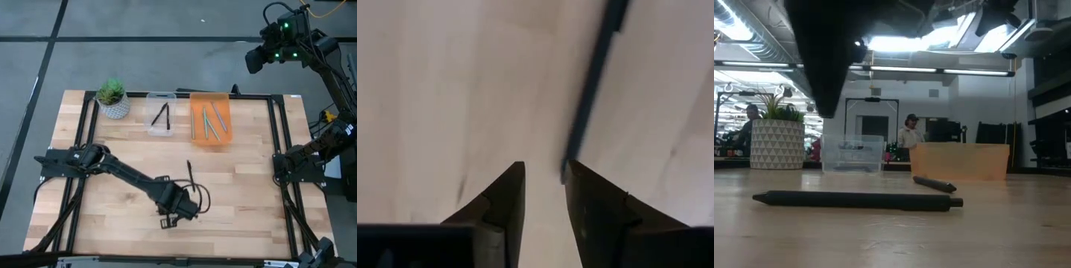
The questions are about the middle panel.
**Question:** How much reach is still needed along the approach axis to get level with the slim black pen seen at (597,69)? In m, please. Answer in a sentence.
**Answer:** Moving straight along its axis, the tool tip reaches the level of the slim black pen seen at (597,69) after 0.065 m.

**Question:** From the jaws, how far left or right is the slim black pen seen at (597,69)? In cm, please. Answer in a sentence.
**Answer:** With respect to the gripper tips, the lateral displacement of the slim black pen seen at (597,69) is 3.8 cm to the right.

